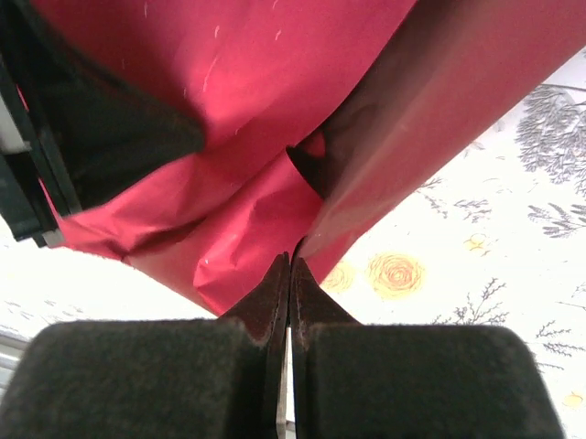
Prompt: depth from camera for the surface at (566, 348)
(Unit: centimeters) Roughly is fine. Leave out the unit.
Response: 24

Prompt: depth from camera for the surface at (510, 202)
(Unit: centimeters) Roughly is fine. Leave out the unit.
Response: 21

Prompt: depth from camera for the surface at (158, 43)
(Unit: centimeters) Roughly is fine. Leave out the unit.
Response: 20

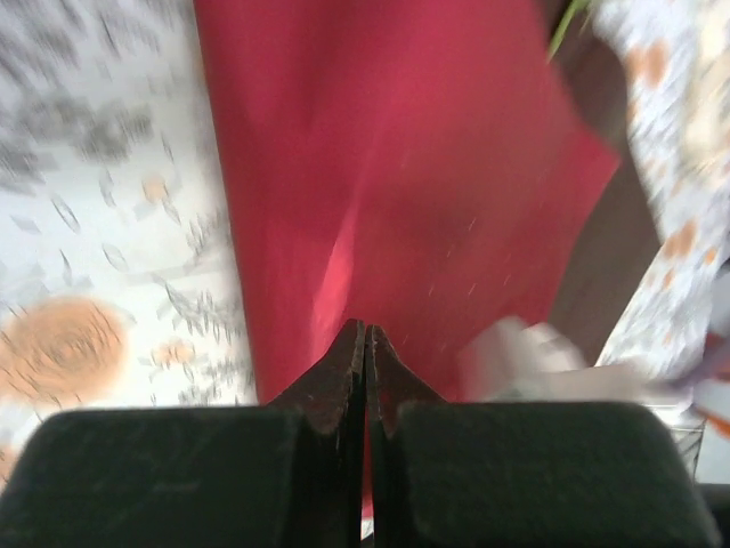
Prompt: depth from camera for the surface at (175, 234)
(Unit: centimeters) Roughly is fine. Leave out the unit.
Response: 20

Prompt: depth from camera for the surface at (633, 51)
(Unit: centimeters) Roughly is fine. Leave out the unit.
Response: 38

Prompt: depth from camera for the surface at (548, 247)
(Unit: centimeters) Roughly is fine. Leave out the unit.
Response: 38

